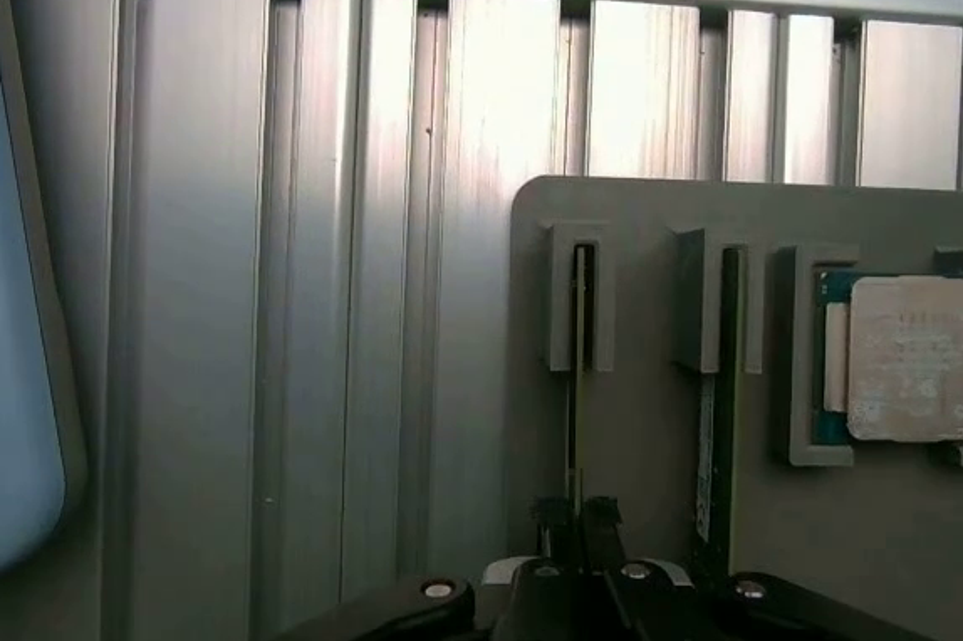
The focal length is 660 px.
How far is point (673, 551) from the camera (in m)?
0.182
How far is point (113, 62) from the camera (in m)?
0.178
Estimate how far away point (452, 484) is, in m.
0.182
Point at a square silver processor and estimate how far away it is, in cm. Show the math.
Pixel: (923, 343)
Endpoints: (917, 442), (926, 276)
Apparent size = sqrt((926 - 917)^2 + (442 - 276)^2) = 166 px
Physical size: about 4.4 cm
Distance = focal length * physical size / apparent size = 660 * 4.4 / 166 = 17.5 cm
